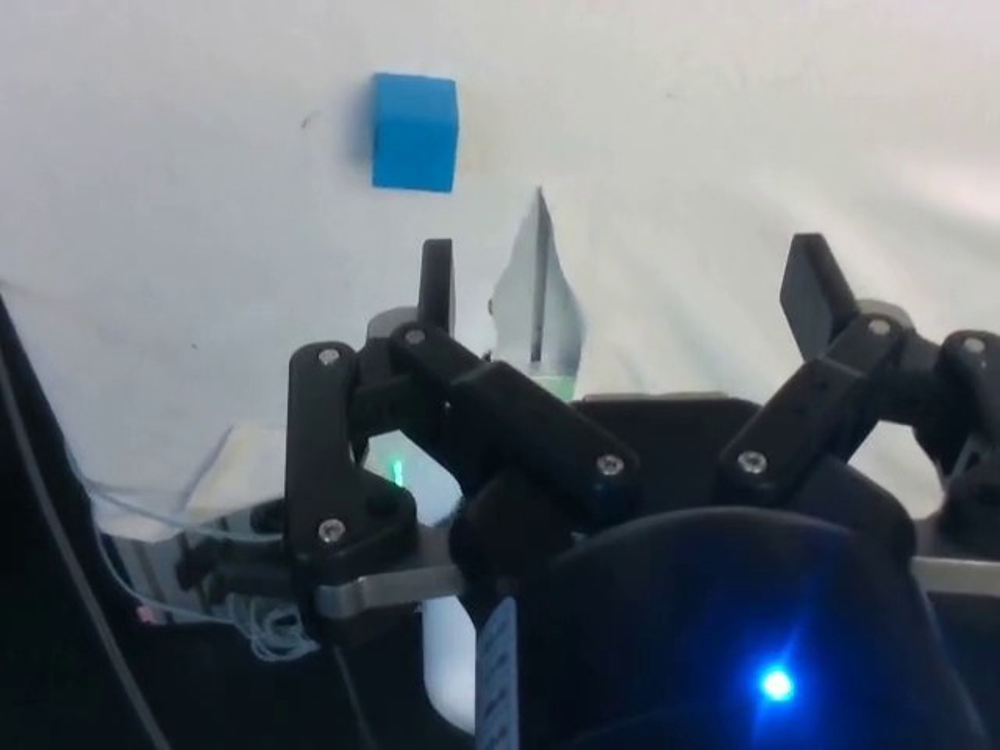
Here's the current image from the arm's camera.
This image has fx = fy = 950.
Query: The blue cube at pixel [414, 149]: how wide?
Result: around 4.6 cm
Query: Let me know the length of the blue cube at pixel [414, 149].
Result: around 6.7 cm
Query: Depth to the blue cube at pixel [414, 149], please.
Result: around 55.3 cm
